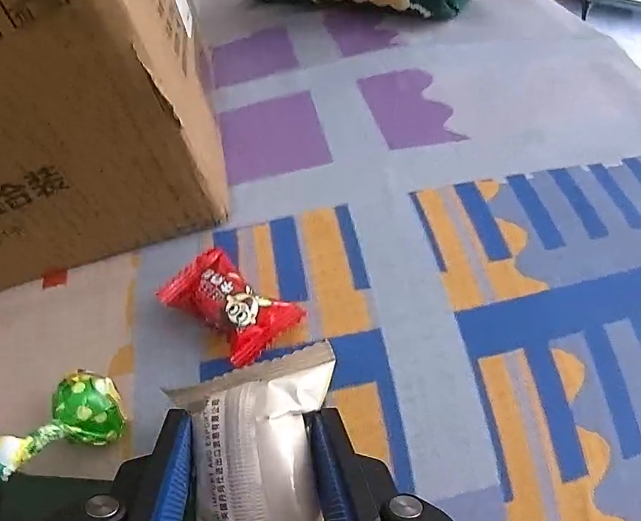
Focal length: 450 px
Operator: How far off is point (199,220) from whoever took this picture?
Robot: around 171 mm
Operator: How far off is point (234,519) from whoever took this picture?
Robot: around 88 mm
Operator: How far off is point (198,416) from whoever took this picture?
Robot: around 103 mm
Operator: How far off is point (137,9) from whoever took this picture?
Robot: around 106 mm
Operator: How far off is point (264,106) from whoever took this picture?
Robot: around 224 mm
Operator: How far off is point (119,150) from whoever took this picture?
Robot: around 132 mm
